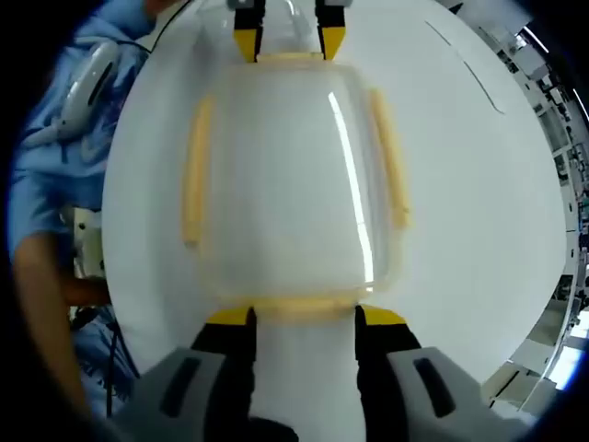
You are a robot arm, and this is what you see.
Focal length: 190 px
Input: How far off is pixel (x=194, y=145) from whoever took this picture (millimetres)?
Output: About 128 mm.
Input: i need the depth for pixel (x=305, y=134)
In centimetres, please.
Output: Roughly 13.2 cm from the viewpoint.
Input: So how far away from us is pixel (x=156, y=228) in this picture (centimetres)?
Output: Roughly 12.1 cm.
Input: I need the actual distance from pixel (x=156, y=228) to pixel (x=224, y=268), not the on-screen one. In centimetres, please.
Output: roughly 6.8 cm
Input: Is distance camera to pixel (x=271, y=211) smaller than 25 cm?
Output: Yes.
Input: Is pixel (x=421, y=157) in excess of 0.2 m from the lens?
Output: No.
